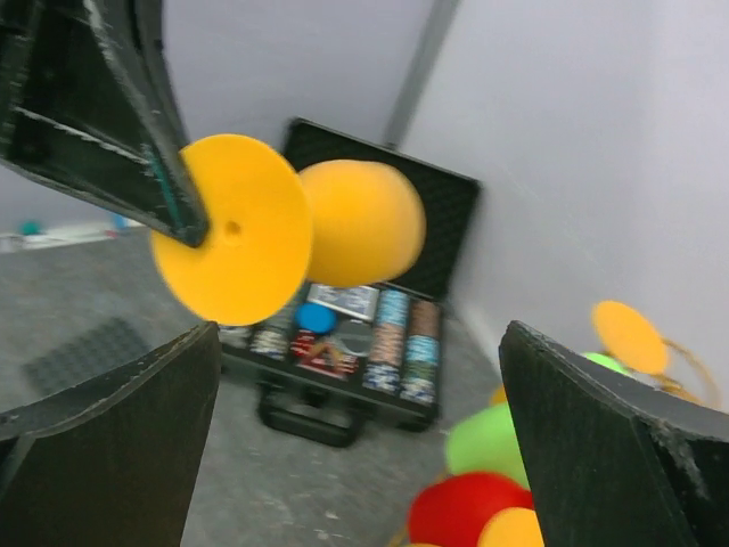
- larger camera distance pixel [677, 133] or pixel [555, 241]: pixel [555, 241]
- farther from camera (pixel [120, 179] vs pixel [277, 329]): pixel [277, 329]
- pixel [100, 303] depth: 68 cm
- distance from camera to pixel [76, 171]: 20 cm
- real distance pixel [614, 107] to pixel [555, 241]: 19 cm
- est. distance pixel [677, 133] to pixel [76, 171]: 60 cm
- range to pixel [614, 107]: 61 cm
